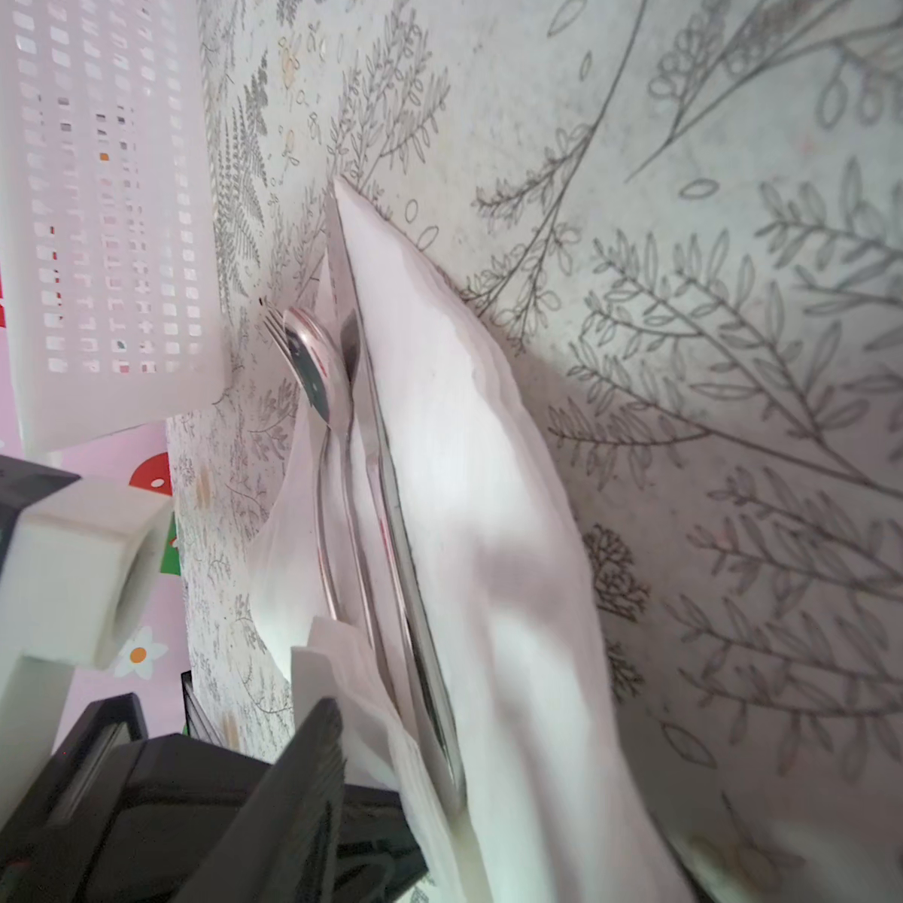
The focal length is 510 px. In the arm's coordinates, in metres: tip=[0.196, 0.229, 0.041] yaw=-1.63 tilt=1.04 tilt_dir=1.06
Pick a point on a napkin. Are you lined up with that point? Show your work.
Napkin: at (554, 835)
Going straight down, the gripper lands at: (505, 699)
Error right in the picture ≈ 0.018 m
Error up in the picture ≈ -0.012 m
Picture right, in the arm's axes = (cos(yaw), sin(yaw)) = (cos(-1.63), sin(-1.63)) = (-0.059, -0.998)
Picture up, in the arm's axes = (-sin(yaw), cos(yaw)) = (0.998, -0.059)
Move = error right × picture right + error up × picture up = 0.018 × (-0.059, -0.998) + (-0.012) × (0.998, -0.059) = (-0.013, -0.017) m
Goal = tip + move = (0.196, 0.229) + (-0.013, -0.017) = (0.183, 0.212) m
Distance to move = √((-0.013)² + (-0.017)²) = 0.021 m
Lined up (within 0.02 m)? 0.021 ≥ 0.02, so no
